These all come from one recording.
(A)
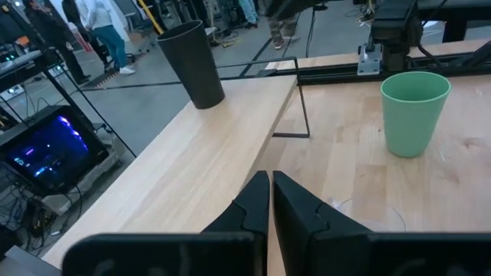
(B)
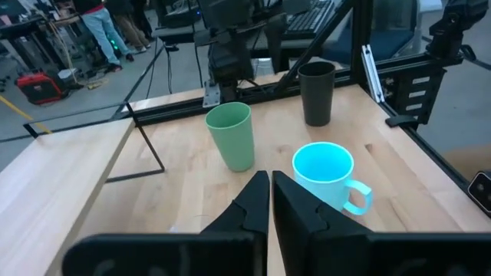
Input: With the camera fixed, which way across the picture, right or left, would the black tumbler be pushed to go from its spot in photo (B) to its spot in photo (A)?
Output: Left.
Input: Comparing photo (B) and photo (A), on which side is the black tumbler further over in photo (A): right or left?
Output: Left.
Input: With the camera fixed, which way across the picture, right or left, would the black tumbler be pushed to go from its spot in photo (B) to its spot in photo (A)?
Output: Left.
